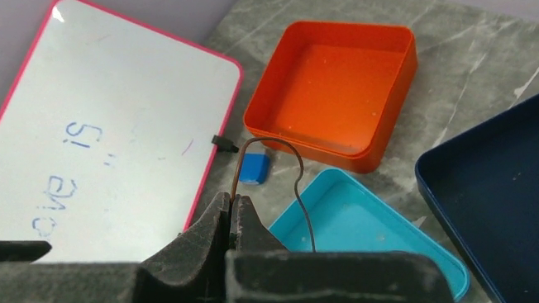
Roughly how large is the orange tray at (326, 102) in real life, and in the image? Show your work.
True span ~ 19.5 cm
Edge pixels: (305, 157), (356, 24)
Apparent span = sqrt((356 - 305)**2 + (157 - 24)**2) = 142 px
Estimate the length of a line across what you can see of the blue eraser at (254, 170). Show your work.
True span ~ 4.6 cm
Edge pixels: (252, 184), (257, 152)
Apparent span = sqrt((257 - 252)**2 + (184 - 152)**2) = 32 px
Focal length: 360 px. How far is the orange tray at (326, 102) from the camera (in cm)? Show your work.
Distance from the camera = focal length * true span / apparent span = 360 * 19.5 / 142 = 49.4 cm
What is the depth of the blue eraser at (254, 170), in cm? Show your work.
Distance from the camera = focal length * true span / apparent span = 360 * 4.6 / 32 = 51.7 cm
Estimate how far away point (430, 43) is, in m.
0.48
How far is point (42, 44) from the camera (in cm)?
50.7
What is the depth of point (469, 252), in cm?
32.3
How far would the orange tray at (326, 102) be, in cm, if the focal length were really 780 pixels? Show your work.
Distance from the camera = focal length * true span / apparent span = 780 * 19.5 / 142 = 107.1 cm
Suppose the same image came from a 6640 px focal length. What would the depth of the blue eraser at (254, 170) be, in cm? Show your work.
Distance from the camera = focal length * true span / apparent span = 6640 * 4.6 / 32 = 954.5 cm
